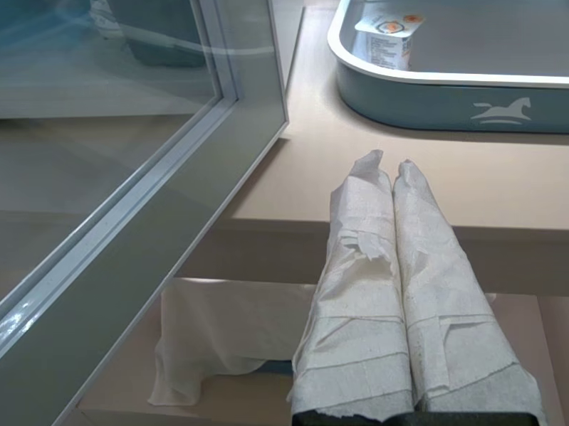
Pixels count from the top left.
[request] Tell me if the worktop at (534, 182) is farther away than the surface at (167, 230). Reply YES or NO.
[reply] YES
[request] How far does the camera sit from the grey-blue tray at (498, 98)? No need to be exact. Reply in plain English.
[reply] The camera is separated from the grey-blue tray at (498, 98) by 418 millimetres.
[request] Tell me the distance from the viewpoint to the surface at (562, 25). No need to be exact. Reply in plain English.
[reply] Measured from the camera, the surface at (562, 25) is 590 millimetres away.
